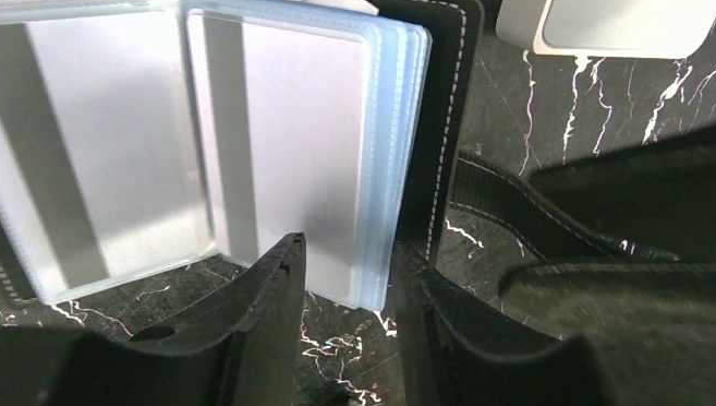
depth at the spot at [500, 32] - 18 cm.
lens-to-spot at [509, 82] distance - 21 cm.
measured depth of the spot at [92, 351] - 3 cm.
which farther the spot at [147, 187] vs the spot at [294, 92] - The spot at [147, 187].
